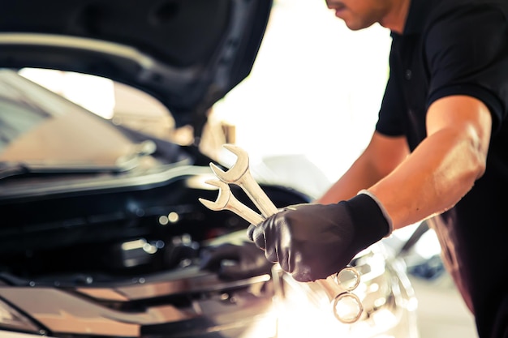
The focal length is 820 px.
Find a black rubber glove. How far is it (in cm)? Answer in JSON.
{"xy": [319, 236], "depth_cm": 104.0}
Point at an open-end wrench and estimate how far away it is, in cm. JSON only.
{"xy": [269, 211], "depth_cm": 110.3}
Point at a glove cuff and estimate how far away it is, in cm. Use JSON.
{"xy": [367, 220], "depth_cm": 106.6}
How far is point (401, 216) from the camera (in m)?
1.094
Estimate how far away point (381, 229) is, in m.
1.073
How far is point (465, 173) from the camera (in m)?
1.139
